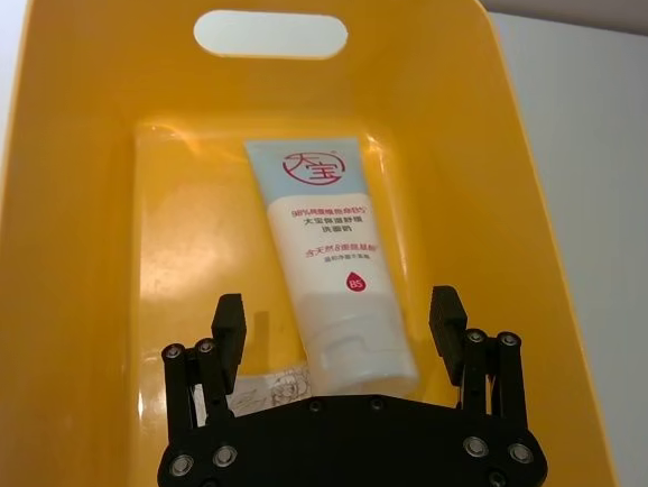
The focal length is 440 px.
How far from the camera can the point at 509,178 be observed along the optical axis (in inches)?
8.07

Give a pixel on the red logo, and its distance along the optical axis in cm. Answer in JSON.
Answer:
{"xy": [357, 283], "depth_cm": 24.5}

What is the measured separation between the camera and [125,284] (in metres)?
0.24

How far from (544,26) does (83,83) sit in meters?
0.35

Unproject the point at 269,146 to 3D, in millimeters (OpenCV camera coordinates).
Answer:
(-35, -63, 283)

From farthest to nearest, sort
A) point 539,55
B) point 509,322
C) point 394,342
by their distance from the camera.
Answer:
1. point 539,55
2. point 394,342
3. point 509,322

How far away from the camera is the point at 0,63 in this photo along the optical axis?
27.5 centimetres

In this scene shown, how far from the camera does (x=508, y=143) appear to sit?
0.669 ft

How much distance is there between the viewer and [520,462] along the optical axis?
10.6 centimetres

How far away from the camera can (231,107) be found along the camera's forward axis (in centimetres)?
27.9

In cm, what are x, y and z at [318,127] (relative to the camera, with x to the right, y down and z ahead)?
(-0.3, -7.9, 30.0)

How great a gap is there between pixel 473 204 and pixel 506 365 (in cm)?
10.8

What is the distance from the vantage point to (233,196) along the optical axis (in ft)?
0.91

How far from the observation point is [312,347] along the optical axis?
23.8cm

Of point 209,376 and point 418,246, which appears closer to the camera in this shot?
point 209,376

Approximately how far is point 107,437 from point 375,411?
0.511ft

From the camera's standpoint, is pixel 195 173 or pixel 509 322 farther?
pixel 195 173

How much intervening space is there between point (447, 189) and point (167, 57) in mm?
171
